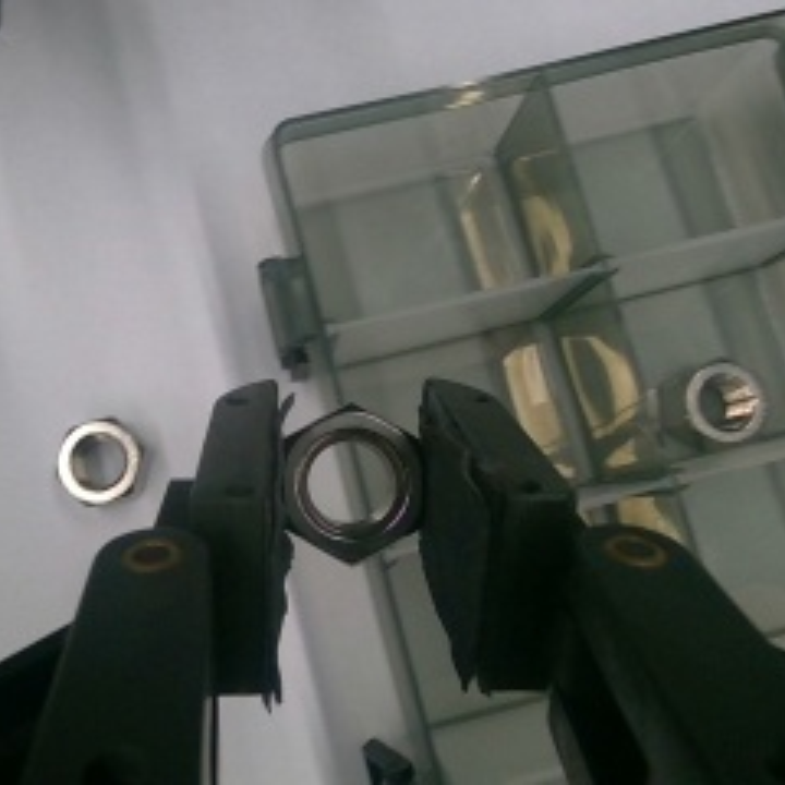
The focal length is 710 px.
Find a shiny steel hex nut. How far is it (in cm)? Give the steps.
Location: (106, 430)
Opposite edges: (82, 427), (117, 498)
Apparent size = sqrt((117 - 82)^2 + (498 - 427)^2) = 79 px
True size: about 2.0 cm
Distance = focal length * true size / apparent size = 710 * 2.0 / 79 = 18.0 cm
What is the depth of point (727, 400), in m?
0.188
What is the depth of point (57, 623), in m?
0.185
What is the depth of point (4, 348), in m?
0.196
